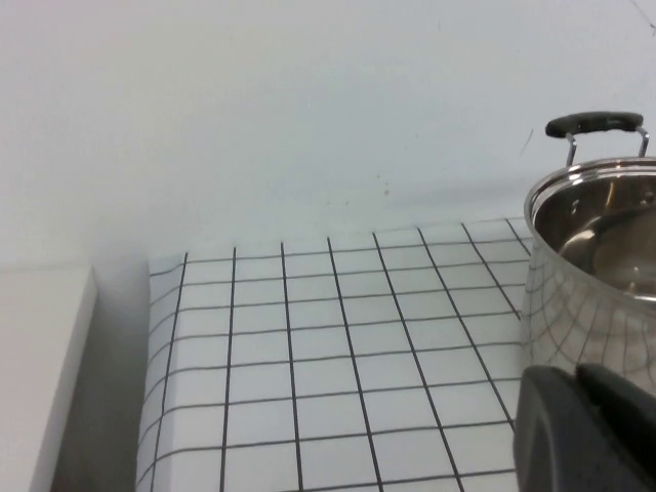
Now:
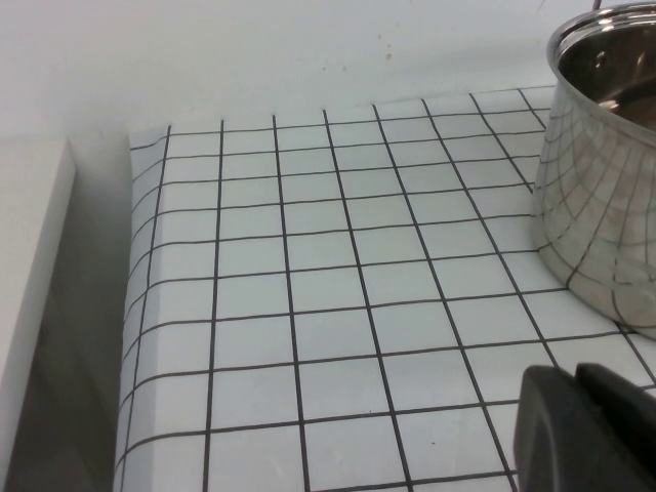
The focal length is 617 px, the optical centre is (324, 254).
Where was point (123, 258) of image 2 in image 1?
[135, 374]
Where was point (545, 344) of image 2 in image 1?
hidden
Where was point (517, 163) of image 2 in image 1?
[506, 291]
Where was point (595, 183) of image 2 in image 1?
[571, 327]
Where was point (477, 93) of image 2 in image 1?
[468, 223]
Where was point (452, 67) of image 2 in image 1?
[444, 200]
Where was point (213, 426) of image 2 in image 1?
out of view
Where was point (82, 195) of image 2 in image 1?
[101, 315]
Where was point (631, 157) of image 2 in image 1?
[600, 307]
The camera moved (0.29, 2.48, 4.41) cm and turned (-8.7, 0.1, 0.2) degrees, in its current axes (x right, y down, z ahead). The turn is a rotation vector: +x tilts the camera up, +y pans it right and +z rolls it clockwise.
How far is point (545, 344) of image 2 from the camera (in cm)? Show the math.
In image 1: hidden, so can't triangulate
Depth by eye ≈ 37.7 cm
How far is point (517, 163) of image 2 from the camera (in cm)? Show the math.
In image 1: (506, 291)
Lens distortion: small
Corrected for the turn = (506, 291) rotated by (8.7, -0.1, -0.2) degrees = (505, 196)
Disparity in y = 196 − 163 = 33 px
Pixels from centre = 196 − 254 = -58 px
Depth = (focal length × move down − pixels from centre × move ahead) / disparity = (617 × 2.48 − (-58) × 4.41) / 33 = (1530.16 − (-255.78)) / 33 = 1785.94 / 33 = 54.1 cm
